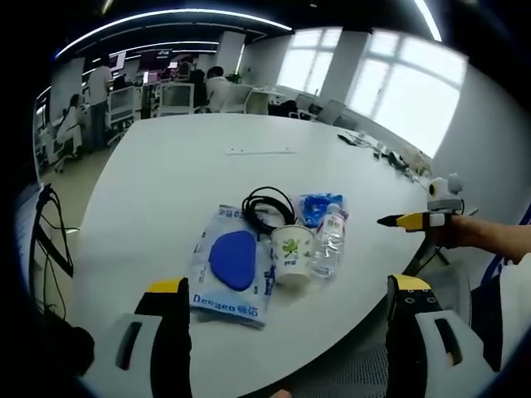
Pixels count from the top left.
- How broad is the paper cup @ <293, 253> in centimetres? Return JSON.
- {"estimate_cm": 6.1}
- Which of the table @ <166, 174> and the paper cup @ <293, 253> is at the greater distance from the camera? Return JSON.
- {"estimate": "table"}
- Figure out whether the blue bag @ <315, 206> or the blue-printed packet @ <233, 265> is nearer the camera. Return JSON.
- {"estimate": "blue-printed packet"}
